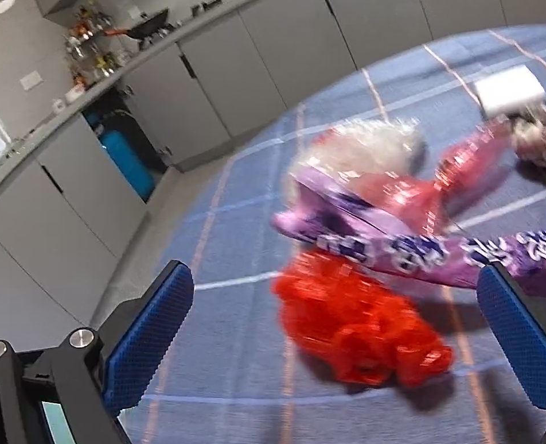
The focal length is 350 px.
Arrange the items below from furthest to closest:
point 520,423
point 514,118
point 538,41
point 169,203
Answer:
point 169,203
point 538,41
point 514,118
point 520,423

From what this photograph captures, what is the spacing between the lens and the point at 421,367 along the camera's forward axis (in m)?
0.128

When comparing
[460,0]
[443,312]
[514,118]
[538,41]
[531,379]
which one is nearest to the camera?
[531,379]

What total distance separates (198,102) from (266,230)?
1.782 meters

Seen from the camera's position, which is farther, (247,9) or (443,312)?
(247,9)

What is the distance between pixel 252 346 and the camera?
8.08 inches

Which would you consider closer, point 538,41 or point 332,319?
point 332,319

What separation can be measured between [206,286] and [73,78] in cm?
251.4

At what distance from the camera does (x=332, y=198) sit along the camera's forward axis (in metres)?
0.171

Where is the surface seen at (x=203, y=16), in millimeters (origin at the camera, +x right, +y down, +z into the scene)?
(-385, -996, 1543)

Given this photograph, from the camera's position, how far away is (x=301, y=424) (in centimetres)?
15.4

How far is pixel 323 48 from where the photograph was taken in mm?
1585

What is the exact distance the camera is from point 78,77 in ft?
6.831

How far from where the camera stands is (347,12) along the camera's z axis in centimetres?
144.0

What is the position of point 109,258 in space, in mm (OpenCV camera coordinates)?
(-771, 193, 1543)

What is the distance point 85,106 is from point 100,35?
3.164 feet

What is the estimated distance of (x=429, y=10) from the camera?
1.357m

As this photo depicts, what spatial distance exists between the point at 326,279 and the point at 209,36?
179.1 centimetres

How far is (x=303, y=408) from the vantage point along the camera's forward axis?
0.161 metres

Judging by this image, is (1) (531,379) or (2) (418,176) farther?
(2) (418,176)

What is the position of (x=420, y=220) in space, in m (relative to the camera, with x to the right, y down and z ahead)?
(0.078, 0.000, 0.179)

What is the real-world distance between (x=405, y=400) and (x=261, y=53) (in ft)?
5.813

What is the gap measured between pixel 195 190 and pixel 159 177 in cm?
36.9
